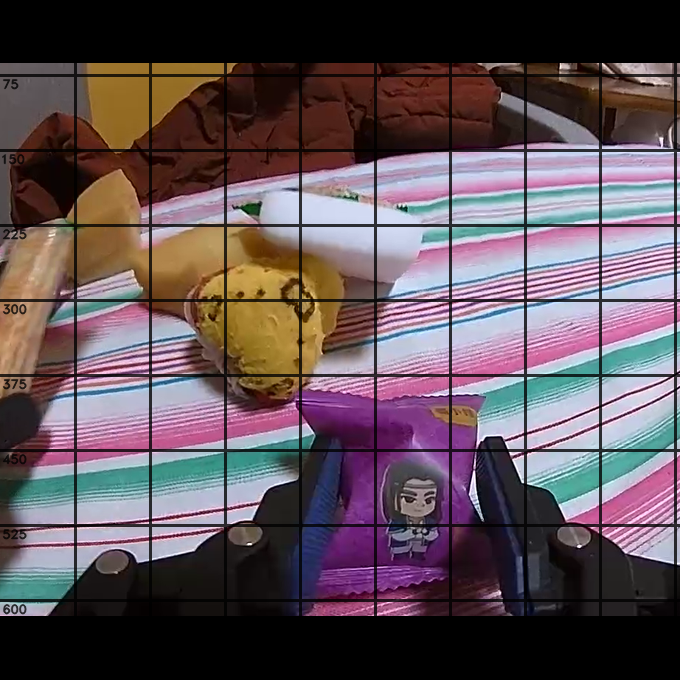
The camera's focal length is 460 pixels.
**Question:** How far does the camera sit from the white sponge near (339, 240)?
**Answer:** It's 15.5 cm away.

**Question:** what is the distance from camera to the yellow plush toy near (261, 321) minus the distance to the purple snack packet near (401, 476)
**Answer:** It's 6.2 cm deeper.

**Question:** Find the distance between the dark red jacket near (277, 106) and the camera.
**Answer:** Its depth is about 77.4 cm.

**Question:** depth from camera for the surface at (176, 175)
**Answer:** Estimated at 73.0 cm.

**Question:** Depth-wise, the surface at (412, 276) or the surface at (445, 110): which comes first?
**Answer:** Looks like the surface at (412, 276).

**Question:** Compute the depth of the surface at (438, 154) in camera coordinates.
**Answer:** 39.6 cm, roughly.

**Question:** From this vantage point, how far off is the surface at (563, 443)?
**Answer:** Maybe 14.7 cm.

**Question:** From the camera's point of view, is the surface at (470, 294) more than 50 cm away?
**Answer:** No.

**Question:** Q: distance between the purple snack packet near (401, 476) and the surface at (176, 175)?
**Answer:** They're about 76.9 cm apart.

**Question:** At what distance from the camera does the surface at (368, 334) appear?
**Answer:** Close to 21.0 cm.

